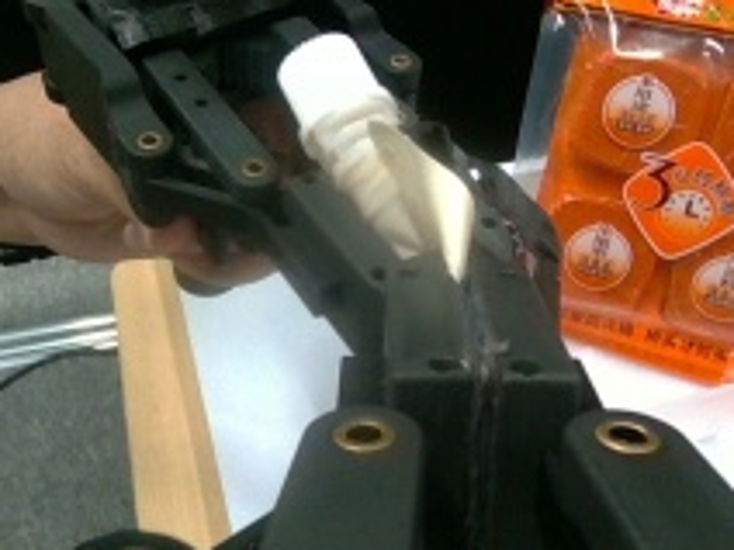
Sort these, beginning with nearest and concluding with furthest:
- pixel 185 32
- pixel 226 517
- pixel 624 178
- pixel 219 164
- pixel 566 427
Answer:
pixel 566 427
pixel 219 164
pixel 185 32
pixel 226 517
pixel 624 178

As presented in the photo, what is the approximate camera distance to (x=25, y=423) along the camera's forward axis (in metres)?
1.247

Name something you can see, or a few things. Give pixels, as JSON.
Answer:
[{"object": "cap", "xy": [347, 108]}]

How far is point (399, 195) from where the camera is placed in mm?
135

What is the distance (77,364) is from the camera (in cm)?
135.1

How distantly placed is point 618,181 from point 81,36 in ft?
0.997

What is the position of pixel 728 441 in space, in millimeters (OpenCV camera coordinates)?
(188, 86, 385)

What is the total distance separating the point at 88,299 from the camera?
1.490 m

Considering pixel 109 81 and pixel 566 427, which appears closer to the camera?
pixel 566 427

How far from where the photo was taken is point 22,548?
106.8cm

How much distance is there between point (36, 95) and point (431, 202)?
6.21 inches

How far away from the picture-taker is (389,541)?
58mm

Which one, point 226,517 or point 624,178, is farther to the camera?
point 624,178

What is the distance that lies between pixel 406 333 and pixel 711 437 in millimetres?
353

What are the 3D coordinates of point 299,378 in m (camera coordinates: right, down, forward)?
(-0.038, 0.058, 0.424)

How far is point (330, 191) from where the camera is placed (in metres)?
0.145

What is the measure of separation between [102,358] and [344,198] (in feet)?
4.345

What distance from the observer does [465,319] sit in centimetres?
9.1
